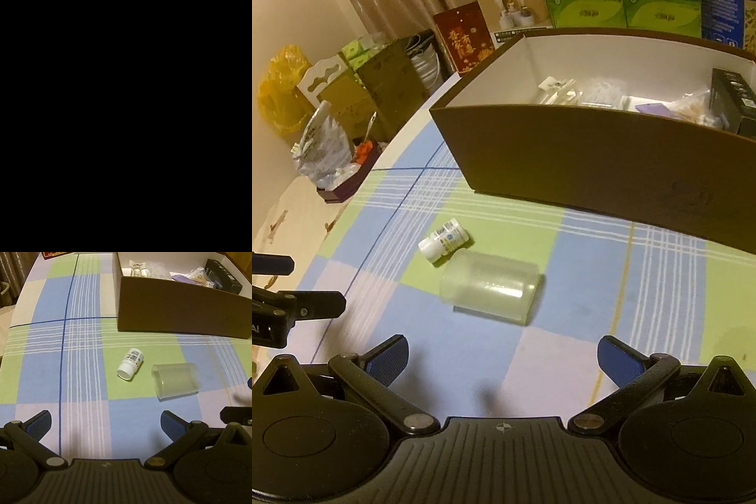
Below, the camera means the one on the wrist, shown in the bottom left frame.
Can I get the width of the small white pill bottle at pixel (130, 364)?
27 mm wide.
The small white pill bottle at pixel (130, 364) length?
52 mm, roughly.
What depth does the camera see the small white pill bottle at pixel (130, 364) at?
Looks like 257 mm.
